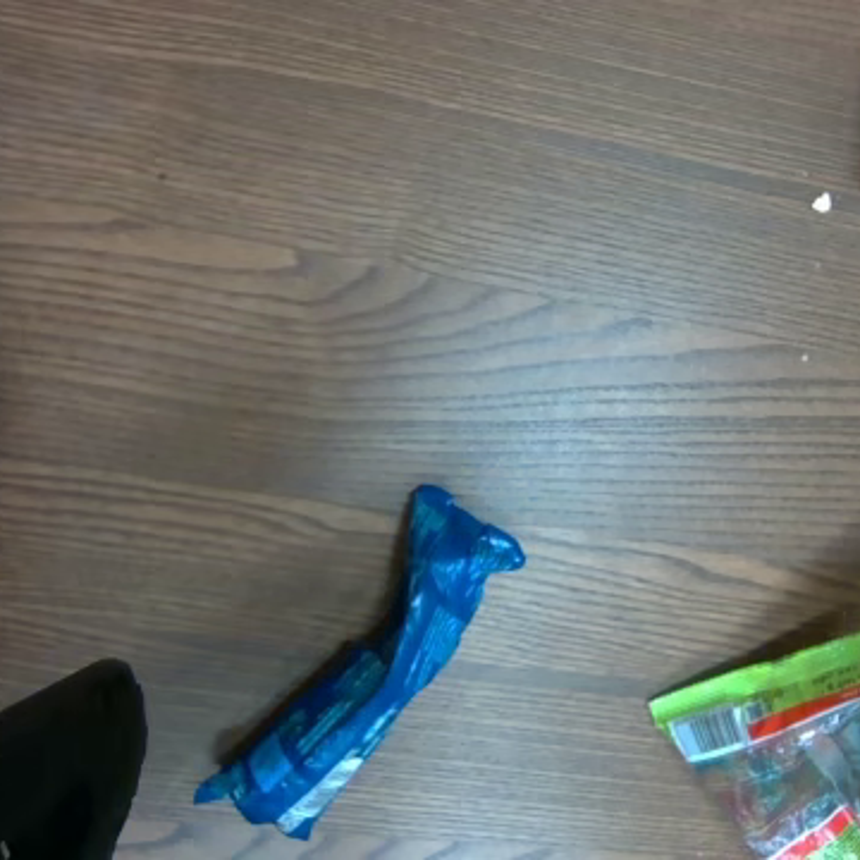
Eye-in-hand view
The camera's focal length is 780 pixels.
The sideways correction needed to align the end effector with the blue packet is 11 cm to the left.
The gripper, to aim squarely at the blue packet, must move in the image down.
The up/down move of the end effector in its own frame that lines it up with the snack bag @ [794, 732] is 25 cm down.
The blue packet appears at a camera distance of 34 cm.
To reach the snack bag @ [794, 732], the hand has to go right.
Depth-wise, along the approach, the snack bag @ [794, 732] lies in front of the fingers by 23 cm.
